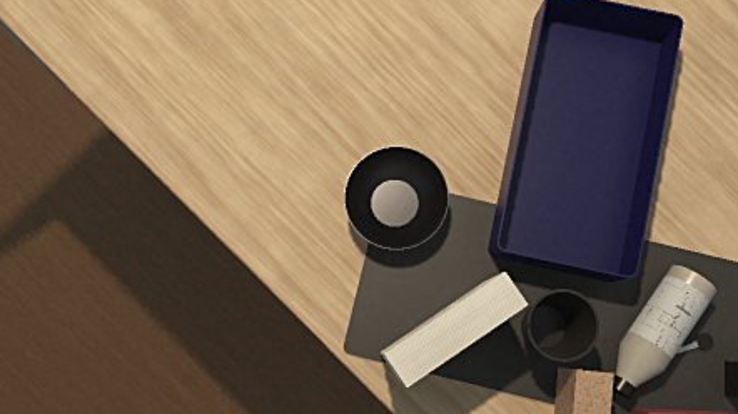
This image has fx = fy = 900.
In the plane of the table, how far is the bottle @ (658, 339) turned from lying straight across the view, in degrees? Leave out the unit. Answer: 55
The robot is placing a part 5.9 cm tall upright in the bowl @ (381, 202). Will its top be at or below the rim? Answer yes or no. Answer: No
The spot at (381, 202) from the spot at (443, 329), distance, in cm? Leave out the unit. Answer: 20.9
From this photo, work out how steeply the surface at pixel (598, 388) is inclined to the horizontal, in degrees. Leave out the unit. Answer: 0
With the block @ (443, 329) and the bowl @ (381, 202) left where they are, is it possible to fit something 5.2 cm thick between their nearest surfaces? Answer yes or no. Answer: Yes
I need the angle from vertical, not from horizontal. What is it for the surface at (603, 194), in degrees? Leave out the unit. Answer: 90
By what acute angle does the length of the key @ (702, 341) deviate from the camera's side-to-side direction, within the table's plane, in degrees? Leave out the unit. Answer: 17
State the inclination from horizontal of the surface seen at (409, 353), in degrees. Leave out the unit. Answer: 0
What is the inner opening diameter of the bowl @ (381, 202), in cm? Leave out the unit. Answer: 11.4
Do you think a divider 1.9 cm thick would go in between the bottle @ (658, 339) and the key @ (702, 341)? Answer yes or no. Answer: No
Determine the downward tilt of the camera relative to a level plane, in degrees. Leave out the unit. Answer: 81
